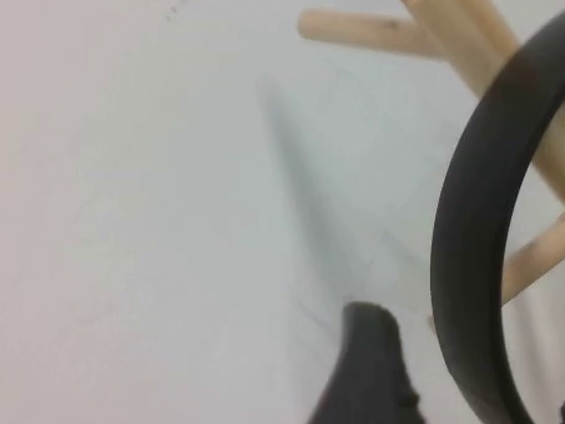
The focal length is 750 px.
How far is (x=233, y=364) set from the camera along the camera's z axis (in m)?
0.351

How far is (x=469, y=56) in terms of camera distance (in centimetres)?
22.0

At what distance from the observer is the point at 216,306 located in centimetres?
34.0

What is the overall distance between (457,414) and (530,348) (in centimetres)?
6.0

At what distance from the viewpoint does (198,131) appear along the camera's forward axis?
320 millimetres

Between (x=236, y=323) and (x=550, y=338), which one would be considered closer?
(x=236, y=323)

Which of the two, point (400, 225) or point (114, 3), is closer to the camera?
point (114, 3)

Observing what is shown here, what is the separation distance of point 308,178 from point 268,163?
0.022m

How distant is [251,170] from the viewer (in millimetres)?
334

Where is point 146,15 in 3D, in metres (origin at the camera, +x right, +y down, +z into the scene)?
(-0.054, -0.079, 0.301)

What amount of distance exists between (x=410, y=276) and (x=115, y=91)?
179 mm

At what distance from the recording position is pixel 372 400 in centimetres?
8.6

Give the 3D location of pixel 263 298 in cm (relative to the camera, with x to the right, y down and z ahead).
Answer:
(-0.9, 4.0, 35.1)

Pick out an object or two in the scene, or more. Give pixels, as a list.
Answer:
- headband (479, 202)

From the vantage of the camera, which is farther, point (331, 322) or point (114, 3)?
point (331, 322)

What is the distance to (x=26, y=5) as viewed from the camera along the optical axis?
280 mm

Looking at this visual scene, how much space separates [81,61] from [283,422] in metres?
0.194

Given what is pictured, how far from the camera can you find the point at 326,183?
1.162 feet
